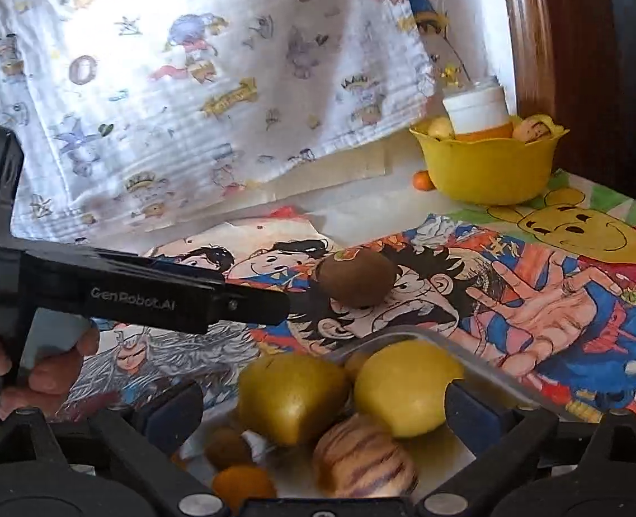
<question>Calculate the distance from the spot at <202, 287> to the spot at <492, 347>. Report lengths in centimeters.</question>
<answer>About 21.8 centimeters.</answer>
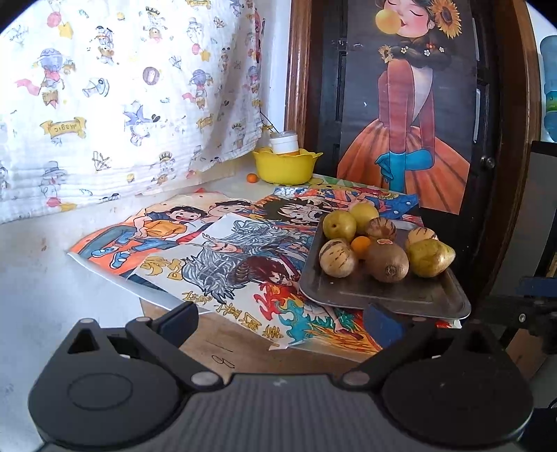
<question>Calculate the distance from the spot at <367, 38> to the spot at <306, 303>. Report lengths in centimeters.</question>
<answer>About 113.5 centimeters.</answer>
